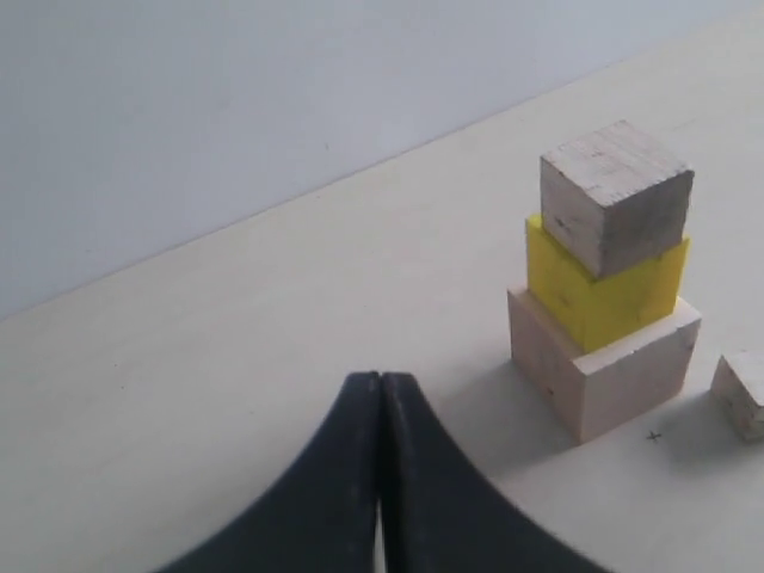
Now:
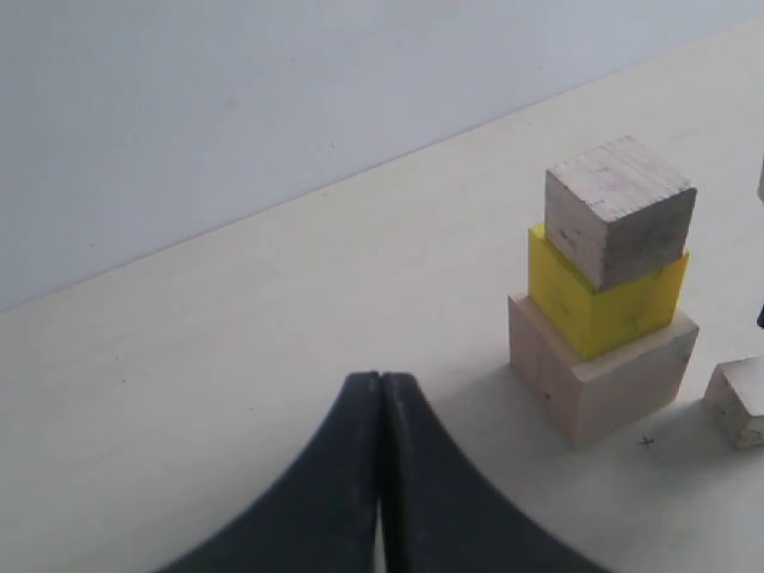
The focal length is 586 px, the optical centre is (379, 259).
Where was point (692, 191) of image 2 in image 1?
[690, 173]
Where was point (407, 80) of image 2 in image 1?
[402, 79]
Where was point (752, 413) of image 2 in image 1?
[759, 403]
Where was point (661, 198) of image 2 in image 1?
[658, 181]
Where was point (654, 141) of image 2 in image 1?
[653, 134]
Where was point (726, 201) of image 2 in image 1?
[727, 191]
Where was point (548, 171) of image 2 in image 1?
[542, 157]
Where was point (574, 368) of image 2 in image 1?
[577, 361]
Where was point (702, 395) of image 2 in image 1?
[708, 387]
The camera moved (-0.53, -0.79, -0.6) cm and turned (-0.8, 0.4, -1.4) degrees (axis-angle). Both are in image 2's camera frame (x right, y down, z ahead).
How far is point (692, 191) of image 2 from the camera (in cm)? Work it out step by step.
Match in image 1: (690, 173)
Lens distortion: small
Corrected for the turn = (690, 173) rotated by (0.8, -0.4, 1.4) degrees = (688, 173)
Shift in y = 173 - 191 = -18 px
Pixels from centre = 173 - 259 = -86 px
Depth = (focal length × move down - pixels from centre × move ahead) / shift = (586 × (-0.79) - (-86) × (-0.6)) / (-18) = (-462.94 - 51.6) / (-18) = -514.54 / (-18) = 28.6 cm
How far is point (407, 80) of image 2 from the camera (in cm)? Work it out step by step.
Match in image 1: (402, 79)
Lens distortion: small
Corrected for the turn = (402, 79) rotated by (0.8, -0.4, 1.4) degrees = (403, 71)
Shift in y = 71 - 80 = -9 px, too small to triangulate
Depth ≈ 59.5 cm
